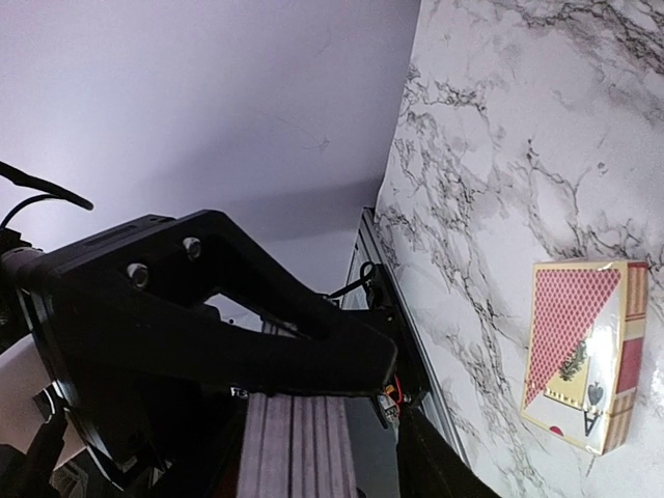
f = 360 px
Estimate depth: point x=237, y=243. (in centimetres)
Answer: 11.2
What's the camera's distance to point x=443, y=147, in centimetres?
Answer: 32.0
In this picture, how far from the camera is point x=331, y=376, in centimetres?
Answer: 8.2
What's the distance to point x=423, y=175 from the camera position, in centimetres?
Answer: 36.1
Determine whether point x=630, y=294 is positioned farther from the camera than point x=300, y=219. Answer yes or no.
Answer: no
